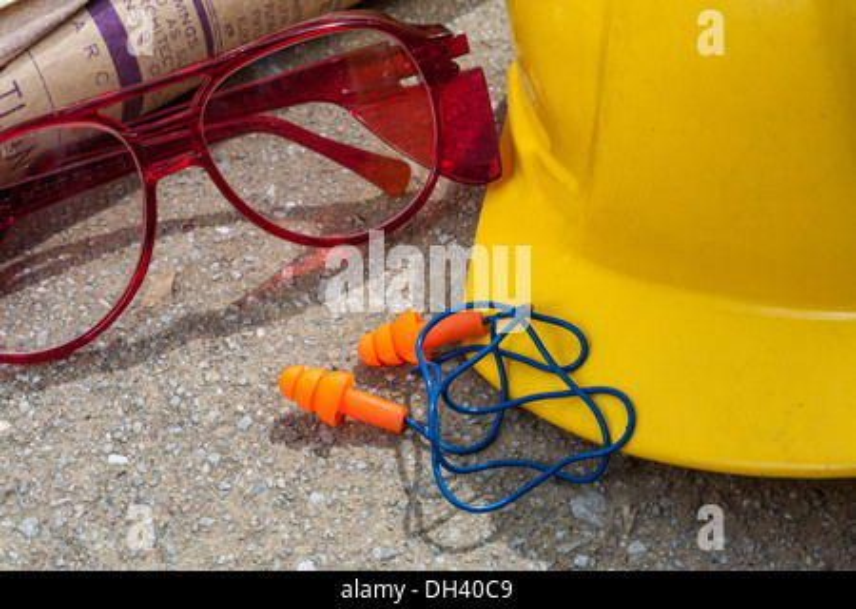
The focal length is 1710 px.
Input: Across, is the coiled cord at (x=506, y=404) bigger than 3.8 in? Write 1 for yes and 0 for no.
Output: 0
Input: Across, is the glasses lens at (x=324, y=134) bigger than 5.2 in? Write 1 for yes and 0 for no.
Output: 0
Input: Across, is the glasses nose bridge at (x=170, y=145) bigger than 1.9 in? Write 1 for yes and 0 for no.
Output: 0
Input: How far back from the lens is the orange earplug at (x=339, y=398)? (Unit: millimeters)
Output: 365 mm.
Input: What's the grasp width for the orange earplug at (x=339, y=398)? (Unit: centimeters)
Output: 1.1 cm.
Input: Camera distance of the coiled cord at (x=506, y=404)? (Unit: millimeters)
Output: 361 mm.
